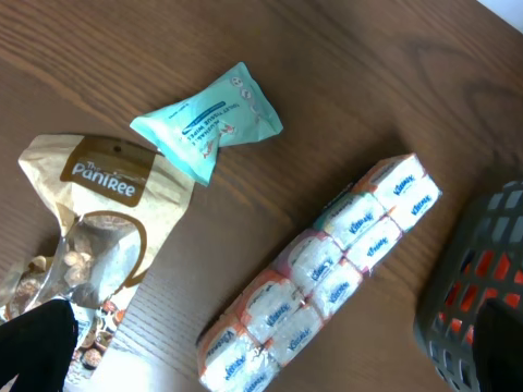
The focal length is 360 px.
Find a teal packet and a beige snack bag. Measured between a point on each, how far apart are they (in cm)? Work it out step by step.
Teal packet: at (224, 118), depth ≈ 32.6 cm
Beige snack bag: at (113, 191), depth ≈ 31.0 cm
Offset across the image ≈ 11.8 cm
Depth offset = 32.6 − 31.0 = 1.6 cm
Distance = √(offset across the image² + depth offset²) = √(11.8² + 1.6²) = 11.9 cm
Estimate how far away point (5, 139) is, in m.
0.336
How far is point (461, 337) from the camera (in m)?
0.307
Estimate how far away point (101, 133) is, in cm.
35.0
